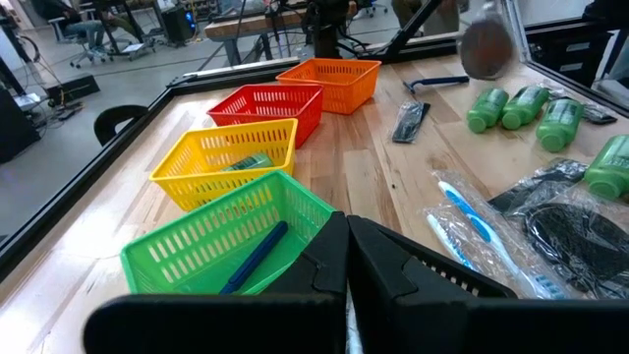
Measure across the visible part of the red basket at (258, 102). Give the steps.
Real size ≈ 18.8 cm
Opposite edges: (211, 116), (320, 116)
Size in pixels = 320 − 211 = 109 px
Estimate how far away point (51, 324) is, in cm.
30.5
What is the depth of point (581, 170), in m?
0.35
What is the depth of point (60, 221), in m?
0.45
